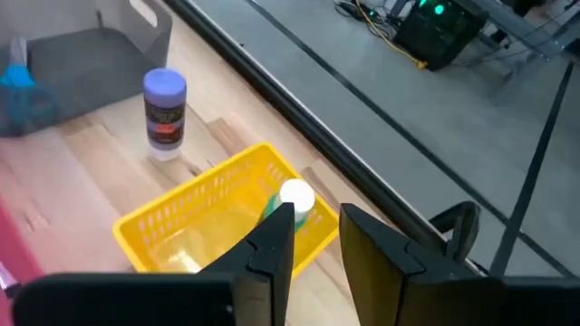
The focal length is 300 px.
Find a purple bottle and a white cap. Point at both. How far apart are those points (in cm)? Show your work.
Purple bottle: pixel (164, 81), depth ≈ 23.9 cm
White cap: pixel (296, 191), depth ≈ 21.8 cm
Offset in the image plane ≈ 13.8 cm
Depth offset = 23.9 - 21.8 = 2.1 cm
Distance = sqrt(offset in the image plane^2 + depth offset^2) = sqrt(13.8^2 + 2.1^2) = 14.0 cm
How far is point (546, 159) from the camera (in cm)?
231.0
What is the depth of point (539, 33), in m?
2.141
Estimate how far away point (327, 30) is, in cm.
239.0
